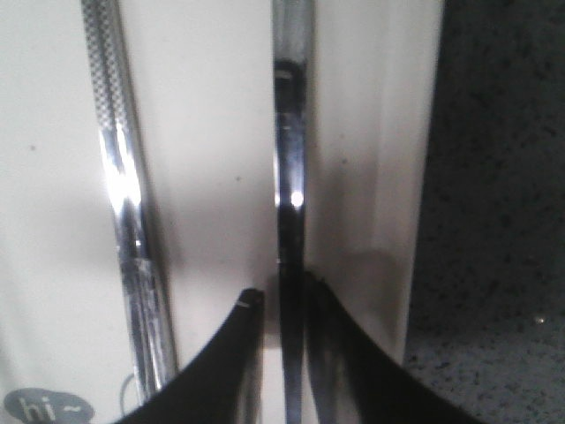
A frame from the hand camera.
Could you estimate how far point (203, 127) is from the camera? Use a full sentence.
Point (203, 127) sits 11.3 centimeters from the camera.
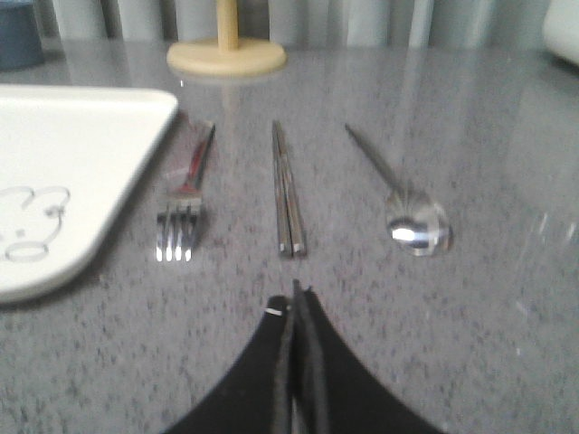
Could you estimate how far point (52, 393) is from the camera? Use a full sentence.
Point (52, 393) sits 16.5 centimeters from the camera.
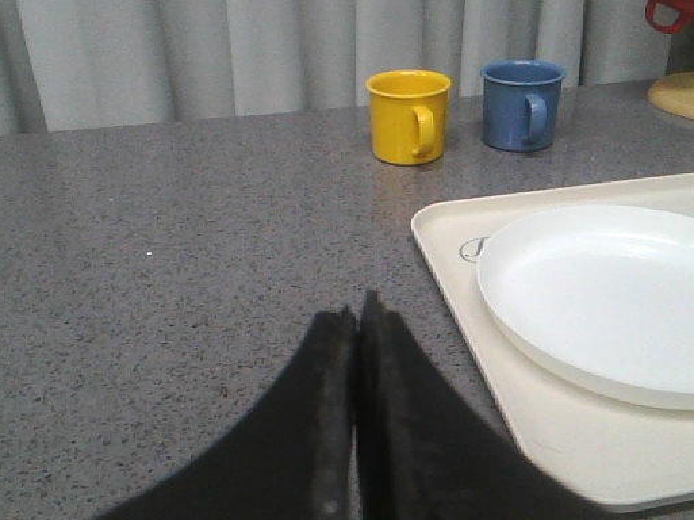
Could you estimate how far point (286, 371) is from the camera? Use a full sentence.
Point (286, 371) sits 10.0 centimeters from the camera.
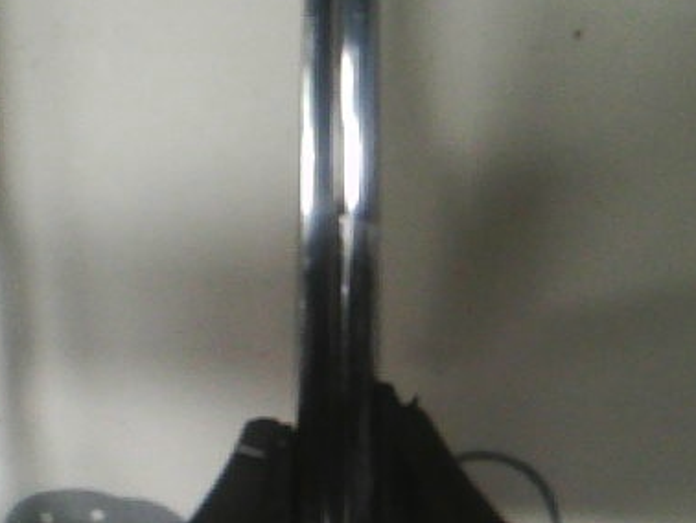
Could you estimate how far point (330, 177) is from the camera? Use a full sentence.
Point (330, 177) sits 12.3 centimeters from the camera.
